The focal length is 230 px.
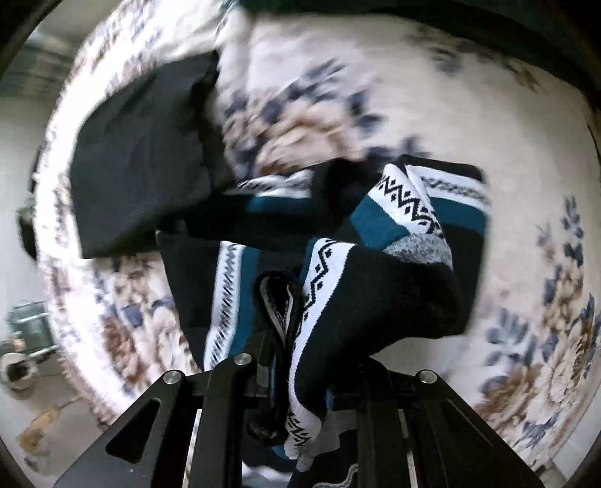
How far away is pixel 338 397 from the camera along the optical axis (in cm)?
6.9

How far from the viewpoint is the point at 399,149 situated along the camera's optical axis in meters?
0.175

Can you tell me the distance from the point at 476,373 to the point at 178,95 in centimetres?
45.7

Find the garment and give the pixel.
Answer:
[375, 270]

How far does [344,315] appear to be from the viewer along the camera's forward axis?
7.4 centimetres

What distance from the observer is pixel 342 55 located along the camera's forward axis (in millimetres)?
172

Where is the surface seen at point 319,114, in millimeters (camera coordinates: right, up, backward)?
(17, 124, -187)

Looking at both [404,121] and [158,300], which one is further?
[158,300]

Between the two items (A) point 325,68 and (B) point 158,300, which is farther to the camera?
(B) point 158,300

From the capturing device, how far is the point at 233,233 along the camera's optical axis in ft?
0.644

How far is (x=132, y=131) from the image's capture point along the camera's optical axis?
20.4cm

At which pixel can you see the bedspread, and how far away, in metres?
(450, 131), 0.161 metres

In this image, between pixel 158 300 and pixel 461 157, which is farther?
pixel 158 300

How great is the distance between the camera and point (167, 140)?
0.636 feet

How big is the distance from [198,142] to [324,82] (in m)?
0.135

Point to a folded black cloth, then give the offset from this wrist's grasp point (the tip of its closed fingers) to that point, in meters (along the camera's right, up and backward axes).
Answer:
[142,158], offset (-0.182, 0.141, -0.074)

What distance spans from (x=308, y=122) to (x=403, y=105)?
93 mm

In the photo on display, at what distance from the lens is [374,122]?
177 millimetres

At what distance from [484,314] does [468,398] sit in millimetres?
117

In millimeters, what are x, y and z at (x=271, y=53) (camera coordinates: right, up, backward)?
(-33, 217, -186)
